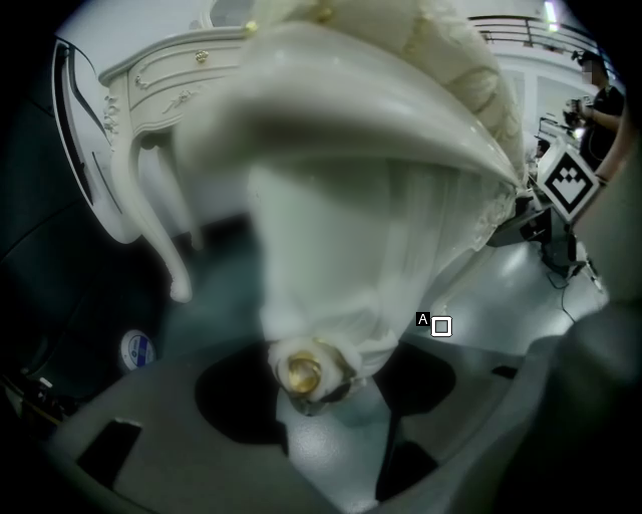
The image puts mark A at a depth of 33.9 centimeters.
